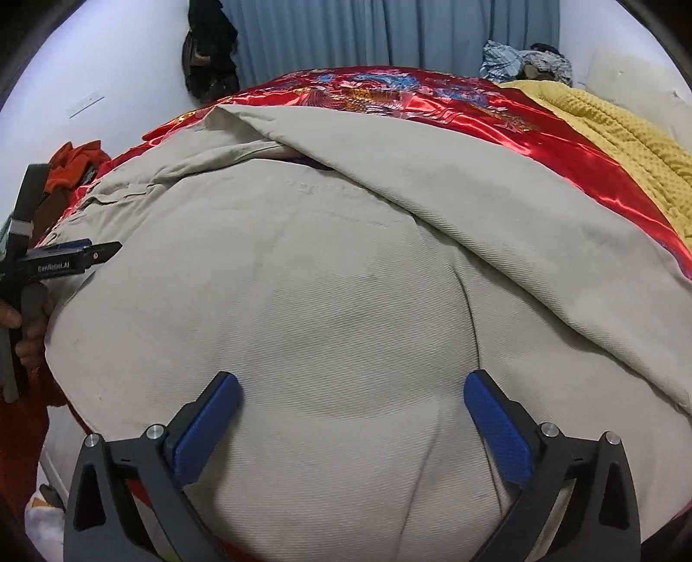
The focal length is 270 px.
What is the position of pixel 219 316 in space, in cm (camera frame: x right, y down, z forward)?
(-6.7, 1.1, 12.5)

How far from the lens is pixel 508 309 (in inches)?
4.60

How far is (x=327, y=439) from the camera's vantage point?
0.09 meters

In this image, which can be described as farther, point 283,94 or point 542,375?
point 283,94

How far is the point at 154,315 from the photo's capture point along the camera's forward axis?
0.411 feet

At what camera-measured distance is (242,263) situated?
14.4 centimetres

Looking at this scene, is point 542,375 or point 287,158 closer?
point 542,375

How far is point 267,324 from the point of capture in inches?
4.69

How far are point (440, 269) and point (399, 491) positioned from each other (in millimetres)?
106

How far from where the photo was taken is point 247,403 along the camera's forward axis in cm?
10.1

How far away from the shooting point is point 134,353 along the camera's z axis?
110mm

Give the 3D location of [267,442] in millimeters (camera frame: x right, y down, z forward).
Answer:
(-33, 57, 89)

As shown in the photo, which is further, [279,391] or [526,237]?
[526,237]

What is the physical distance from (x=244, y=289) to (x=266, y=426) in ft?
0.23

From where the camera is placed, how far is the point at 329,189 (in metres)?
0.18

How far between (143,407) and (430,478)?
0.438 ft

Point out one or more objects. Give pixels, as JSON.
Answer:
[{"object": "dark bag", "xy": [212, 47]}, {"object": "orange garment", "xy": [78, 164]}, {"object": "red satin bedspread", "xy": [411, 100]}, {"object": "yellow knit blanket", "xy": [626, 143]}]
